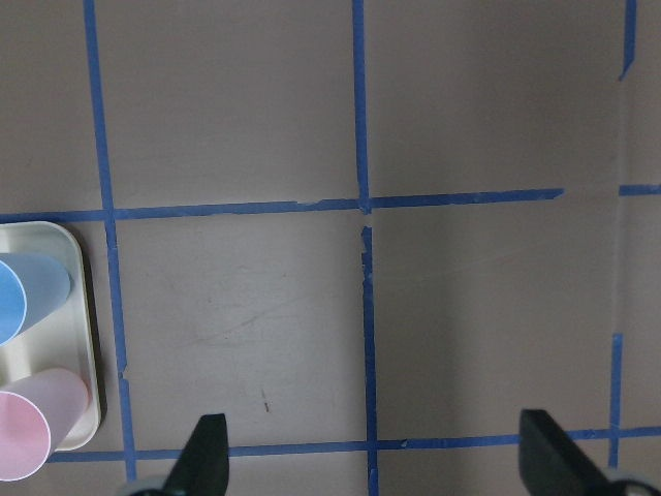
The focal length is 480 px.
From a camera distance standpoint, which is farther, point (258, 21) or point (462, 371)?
point (462, 371)

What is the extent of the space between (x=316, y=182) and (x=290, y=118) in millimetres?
62

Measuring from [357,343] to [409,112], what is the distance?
222mm

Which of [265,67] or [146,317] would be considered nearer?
[265,67]

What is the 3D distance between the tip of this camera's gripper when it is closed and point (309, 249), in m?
0.299

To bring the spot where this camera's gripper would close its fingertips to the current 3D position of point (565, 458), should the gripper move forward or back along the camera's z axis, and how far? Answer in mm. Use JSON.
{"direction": "back", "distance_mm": 44}

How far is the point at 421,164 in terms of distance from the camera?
1.450 ft

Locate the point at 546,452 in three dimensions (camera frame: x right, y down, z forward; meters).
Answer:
(0.056, 0.053, 0.125)

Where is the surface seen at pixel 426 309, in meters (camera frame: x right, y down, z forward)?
(0.089, 0.057, 0.459)

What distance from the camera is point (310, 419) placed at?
1.548 feet

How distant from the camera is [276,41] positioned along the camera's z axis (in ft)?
1.406

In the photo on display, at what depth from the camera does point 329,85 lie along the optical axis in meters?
0.433

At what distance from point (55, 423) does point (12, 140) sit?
0.257 metres

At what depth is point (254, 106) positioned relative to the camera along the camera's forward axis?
43.6 centimetres

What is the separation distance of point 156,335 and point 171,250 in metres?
0.085

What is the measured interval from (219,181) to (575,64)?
0.341 meters

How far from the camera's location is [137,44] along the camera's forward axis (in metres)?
0.429

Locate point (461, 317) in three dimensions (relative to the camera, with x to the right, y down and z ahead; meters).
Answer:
(0.123, 0.065, 0.460)

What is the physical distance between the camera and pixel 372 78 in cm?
43.2

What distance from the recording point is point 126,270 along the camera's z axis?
45.5cm

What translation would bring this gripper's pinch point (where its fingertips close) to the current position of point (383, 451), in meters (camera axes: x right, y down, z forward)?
(0.038, 0.142, 0.316)

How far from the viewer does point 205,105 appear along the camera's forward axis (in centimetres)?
43.6

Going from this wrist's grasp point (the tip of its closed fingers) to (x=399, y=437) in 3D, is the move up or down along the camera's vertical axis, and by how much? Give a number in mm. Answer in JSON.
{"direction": "down", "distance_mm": 128}

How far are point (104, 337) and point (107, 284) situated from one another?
0.172 ft
